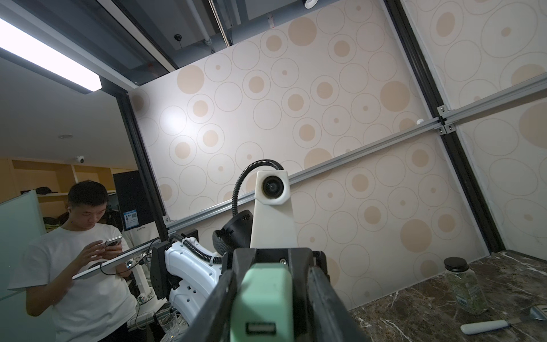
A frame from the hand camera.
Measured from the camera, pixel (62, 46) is 19 in away.
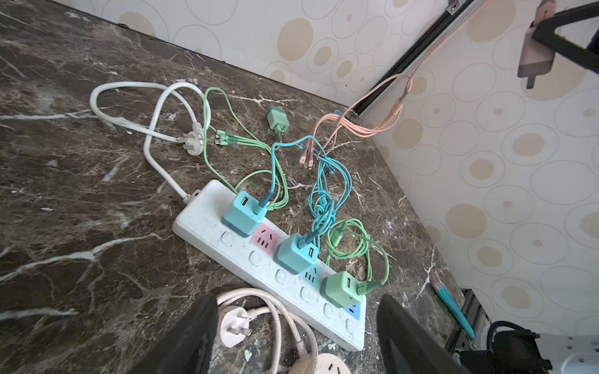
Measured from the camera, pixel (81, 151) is 9 in away.
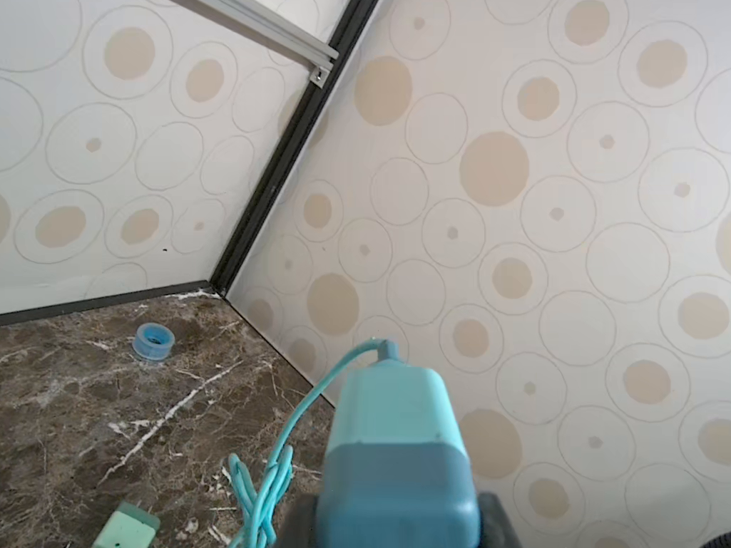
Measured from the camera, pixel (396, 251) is 31 in away.
